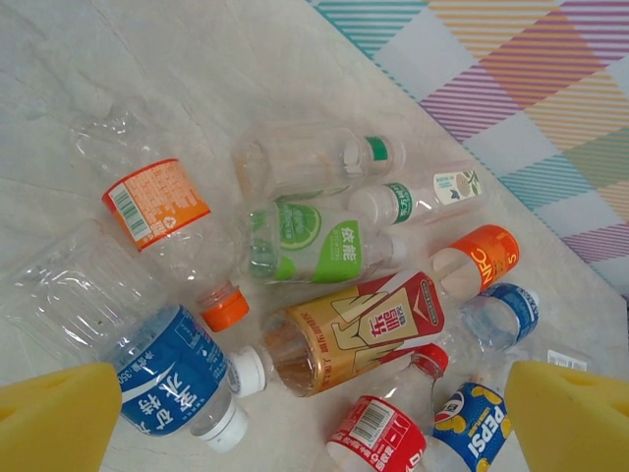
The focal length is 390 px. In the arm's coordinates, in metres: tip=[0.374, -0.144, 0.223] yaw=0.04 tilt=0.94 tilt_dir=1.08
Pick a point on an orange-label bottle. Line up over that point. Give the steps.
Orange-label bottle: at (155, 201)
Where the gripper would land: (159, 374)
Offset right in the image ≈ -0.012 m
Offset up in the image ≈ 0.096 m
Image right, in the arm's axes = (cos(yaw), sin(yaw)) = (cos(0.04), sin(0.04)) = (0.999, 0.040)
Image up, in the arm's axes = (-sin(yaw), cos(yaw)) = (-0.040, 0.999)
Move = offset right × image right + offset up × image up = -0.012 × (0.999, 0.040) + 0.096 × (-0.040, 0.999) = (-0.016, 0.095) m
Target = tip + move = (0.374, -0.144) + (-0.016, 0.095) = (0.358, -0.049) m
Distance to move = √((-0.016)² + 0.095²) = 0.096 m
Lined up to begin with (within 0.02 m)? 0.096 ≥ 0.02, so no
